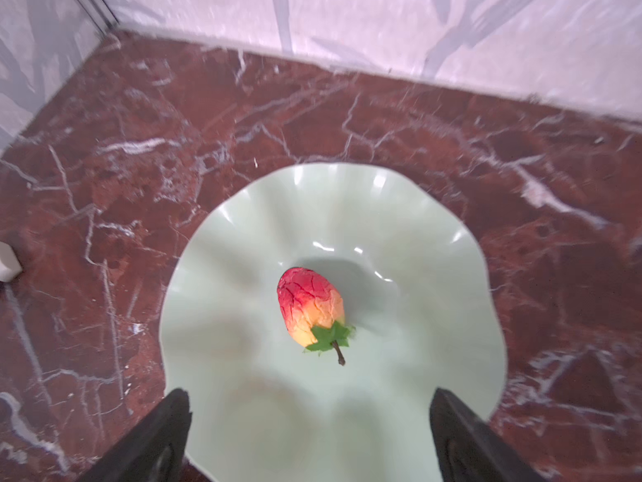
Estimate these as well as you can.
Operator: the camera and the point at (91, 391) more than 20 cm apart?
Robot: Yes.
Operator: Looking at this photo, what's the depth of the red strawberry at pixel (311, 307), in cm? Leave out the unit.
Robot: 20.2
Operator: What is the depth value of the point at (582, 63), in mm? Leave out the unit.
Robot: 286
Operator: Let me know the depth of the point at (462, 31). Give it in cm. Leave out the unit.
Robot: 30.5
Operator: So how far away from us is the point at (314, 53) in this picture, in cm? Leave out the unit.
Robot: 39.8
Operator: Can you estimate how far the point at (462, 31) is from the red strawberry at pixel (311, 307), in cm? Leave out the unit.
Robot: 31.4
